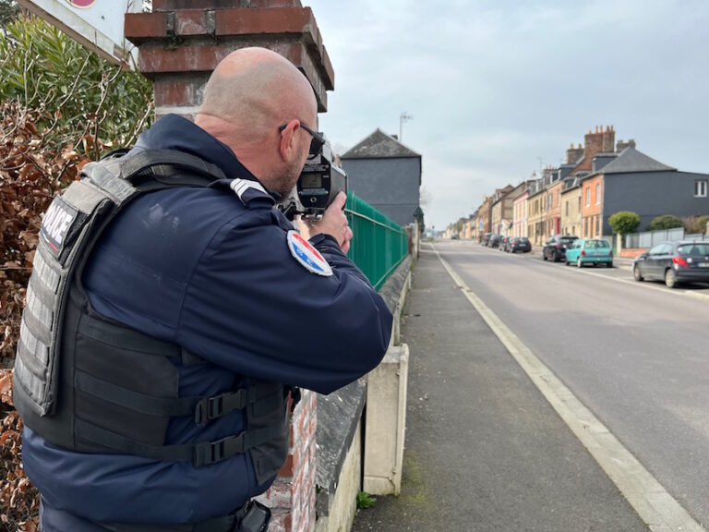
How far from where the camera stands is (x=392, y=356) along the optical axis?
3.58 meters

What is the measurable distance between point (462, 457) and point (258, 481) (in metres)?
3.18

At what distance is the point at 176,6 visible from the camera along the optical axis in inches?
80.0

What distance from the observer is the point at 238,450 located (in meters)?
1.21

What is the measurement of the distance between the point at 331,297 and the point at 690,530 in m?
3.20

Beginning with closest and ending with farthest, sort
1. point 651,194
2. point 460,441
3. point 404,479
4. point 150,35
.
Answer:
point 150,35, point 404,479, point 460,441, point 651,194

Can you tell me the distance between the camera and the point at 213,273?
107 centimetres

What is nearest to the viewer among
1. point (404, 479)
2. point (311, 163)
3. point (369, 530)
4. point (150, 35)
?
point (311, 163)

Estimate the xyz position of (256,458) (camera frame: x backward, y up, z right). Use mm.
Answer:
(-1255, -474, -242)

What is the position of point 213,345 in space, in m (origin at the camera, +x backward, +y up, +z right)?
(-1.09, -0.17, -0.30)

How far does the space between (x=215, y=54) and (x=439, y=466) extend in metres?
3.28

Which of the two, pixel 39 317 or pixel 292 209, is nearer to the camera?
pixel 39 317

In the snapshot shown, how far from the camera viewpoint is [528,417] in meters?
4.96

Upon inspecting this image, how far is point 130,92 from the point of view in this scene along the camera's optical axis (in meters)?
3.96

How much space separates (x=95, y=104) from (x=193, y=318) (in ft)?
12.4

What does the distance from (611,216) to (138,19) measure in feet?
134

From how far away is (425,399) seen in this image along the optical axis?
5473 mm

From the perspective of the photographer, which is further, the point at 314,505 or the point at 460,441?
the point at 460,441

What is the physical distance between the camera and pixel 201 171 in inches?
46.9

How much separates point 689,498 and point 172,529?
12.0 feet

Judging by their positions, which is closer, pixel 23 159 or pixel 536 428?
pixel 23 159

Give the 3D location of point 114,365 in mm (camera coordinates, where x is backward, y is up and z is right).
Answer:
(-1089, -212, -512)

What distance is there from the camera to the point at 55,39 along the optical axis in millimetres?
4152
